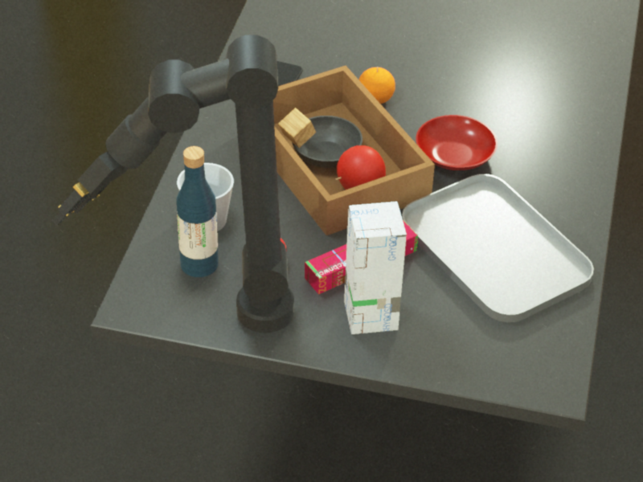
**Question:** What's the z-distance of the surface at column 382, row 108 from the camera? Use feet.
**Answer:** About 8.1 feet

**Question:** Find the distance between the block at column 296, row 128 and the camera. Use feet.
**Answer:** About 7.9 feet

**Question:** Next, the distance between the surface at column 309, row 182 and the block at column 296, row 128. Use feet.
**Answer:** About 0.4 feet

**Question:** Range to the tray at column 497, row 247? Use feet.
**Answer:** About 7.6 feet

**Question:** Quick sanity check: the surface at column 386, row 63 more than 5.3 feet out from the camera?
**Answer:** Yes

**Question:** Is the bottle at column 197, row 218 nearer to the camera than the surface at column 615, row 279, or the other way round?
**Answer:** The bottle at column 197, row 218

